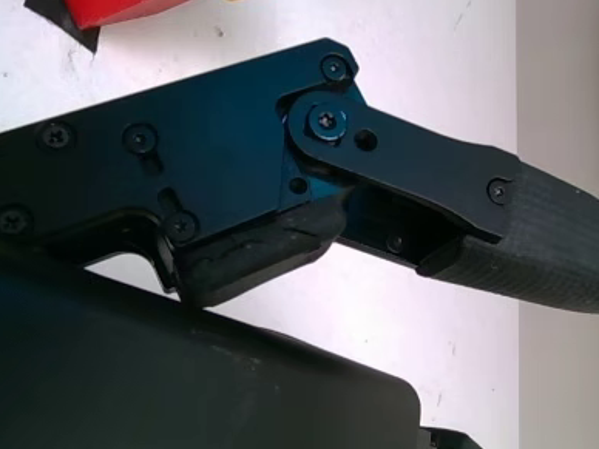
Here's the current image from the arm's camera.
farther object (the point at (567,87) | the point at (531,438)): the point at (567,87)
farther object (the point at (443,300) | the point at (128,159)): the point at (443,300)
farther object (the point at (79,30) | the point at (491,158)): the point at (79,30)
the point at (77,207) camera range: 7.9 centimetres
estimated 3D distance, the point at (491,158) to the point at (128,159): 5.4 centimetres
